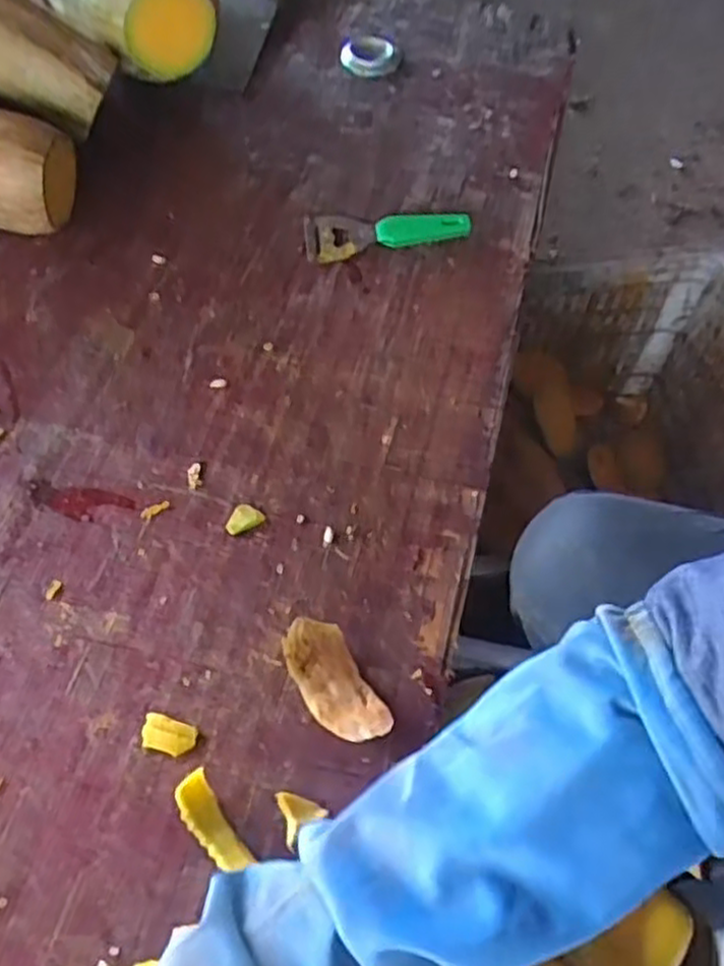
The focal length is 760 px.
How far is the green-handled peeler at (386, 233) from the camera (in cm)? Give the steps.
Endpoints: (305, 240), (469, 236)
Actual size ≈ 15.0 cm
Size in the image = √((469 − 305)² + (240 − 236)²) = 164 px
Depth = focal length × actual size / size in the image = 760 × 15.0 / 164 = 69.5 cm
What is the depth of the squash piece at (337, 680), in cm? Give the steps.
Endpoints: (294, 619), (369, 741)
Actual size ≈ 9.1 cm
Size in the image = √((369 − 294)² + (741 − 619)²) = 143 px
Depth = focal length × actual size / size in the image = 760 × 9.1 / 143 = 48.4 cm
